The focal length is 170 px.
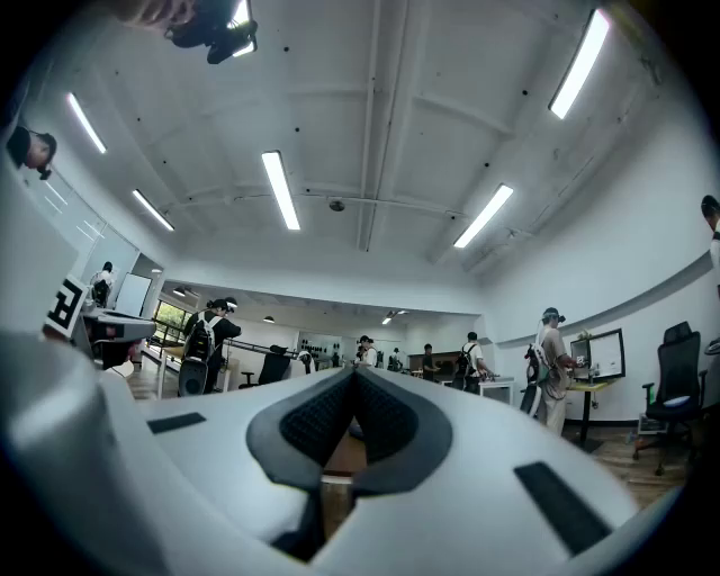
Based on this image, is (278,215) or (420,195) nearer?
(420,195)

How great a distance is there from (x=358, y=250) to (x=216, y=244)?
3737 millimetres

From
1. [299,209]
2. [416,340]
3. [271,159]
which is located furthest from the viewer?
[416,340]

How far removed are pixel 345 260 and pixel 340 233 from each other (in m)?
0.609

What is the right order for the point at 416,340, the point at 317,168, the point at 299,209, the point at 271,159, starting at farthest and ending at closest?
the point at 416,340
the point at 299,209
the point at 317,168
the point at 271,159

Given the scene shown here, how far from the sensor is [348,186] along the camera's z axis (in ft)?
8.280

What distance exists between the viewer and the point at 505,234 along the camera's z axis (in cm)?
247.0

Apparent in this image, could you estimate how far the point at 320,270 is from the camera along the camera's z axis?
3.508m

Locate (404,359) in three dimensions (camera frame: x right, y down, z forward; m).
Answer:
(1.685, 2.695, 5.614)

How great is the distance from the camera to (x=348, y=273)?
11.506 feet

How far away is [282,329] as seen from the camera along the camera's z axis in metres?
5.886

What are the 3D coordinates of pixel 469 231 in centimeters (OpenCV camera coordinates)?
(158.4, -73.7, 207.7)

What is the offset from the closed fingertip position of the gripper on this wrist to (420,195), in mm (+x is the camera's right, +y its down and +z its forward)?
(1013, -1461, 2328)

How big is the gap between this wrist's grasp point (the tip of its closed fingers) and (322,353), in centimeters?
617.8

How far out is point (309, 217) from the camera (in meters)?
3.260

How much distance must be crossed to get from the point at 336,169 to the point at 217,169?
222.7 cm

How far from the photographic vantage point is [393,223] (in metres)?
3.064

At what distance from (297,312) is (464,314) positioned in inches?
209.39

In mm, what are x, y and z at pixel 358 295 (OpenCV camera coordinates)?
(27, 232, 3335)

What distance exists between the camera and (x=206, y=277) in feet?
10.896

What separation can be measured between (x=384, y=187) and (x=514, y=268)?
2897mm

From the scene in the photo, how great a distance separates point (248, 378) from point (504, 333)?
4709 mm

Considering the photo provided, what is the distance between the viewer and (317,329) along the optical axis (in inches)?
232.86

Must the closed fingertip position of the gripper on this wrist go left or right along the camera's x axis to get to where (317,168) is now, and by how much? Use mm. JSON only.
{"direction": "left", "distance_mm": 589}

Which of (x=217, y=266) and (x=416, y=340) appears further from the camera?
(x=416, y=340)

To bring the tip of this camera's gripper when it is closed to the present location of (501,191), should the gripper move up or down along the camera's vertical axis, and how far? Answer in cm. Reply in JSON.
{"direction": "up", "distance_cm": 108.6}
